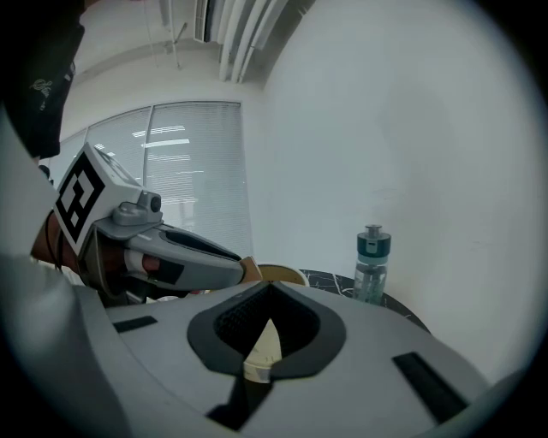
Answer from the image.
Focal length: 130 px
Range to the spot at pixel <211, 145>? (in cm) 120.1 cm
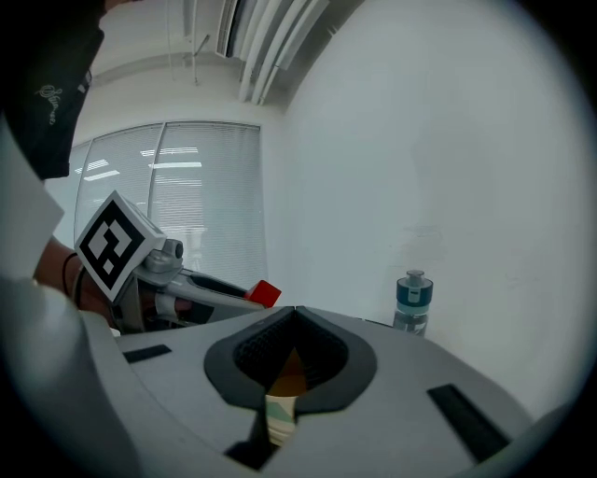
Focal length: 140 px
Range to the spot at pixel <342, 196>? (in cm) 73.0 cm
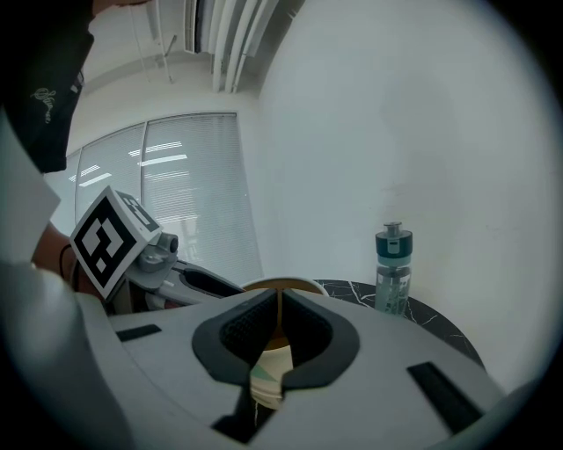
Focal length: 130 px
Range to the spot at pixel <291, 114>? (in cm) 82.9 cm
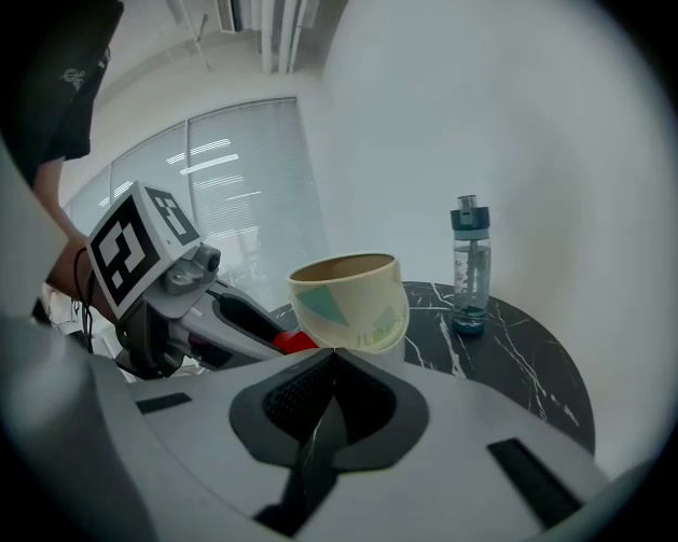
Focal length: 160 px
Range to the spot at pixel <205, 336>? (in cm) 8.9 cm
